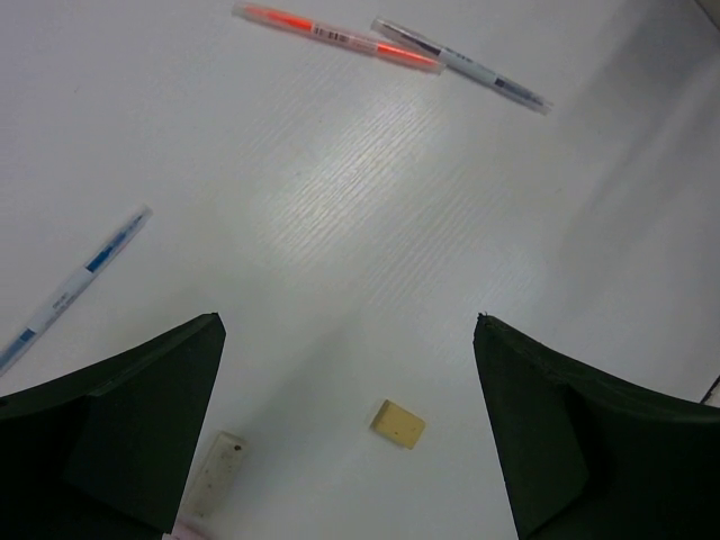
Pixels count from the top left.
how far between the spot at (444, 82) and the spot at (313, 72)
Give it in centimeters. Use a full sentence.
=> The Euclidean distance from the spot at (444, 82) to the spot at (313, 72) measures 10.0 centimeters.
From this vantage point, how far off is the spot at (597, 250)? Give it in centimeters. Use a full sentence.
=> The image puts the spot at (597, 250) at a depth of 36.4 centimeters.
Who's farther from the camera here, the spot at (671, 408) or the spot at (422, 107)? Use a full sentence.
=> Of the pair the spot at (671, 408) and the spot at (422, 107), the one farther out is the spot at (422, 107).
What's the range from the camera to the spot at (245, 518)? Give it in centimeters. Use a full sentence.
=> The range from the camera to the spot at (245, 518) is 30.2 centimeters.
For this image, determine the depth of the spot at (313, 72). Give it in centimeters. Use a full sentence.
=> The image puts the spot at (313, 72) at a depth of 31.1 centimeters.
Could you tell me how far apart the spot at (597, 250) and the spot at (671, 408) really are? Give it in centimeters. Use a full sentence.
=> As the crow flies, the spot at (597, 250) to the spot at (671, 408) is 33.1 centimeters.
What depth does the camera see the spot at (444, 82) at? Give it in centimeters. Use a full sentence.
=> The spot at (444, 82) lies at roughly 33.3 centimeters from the camera.
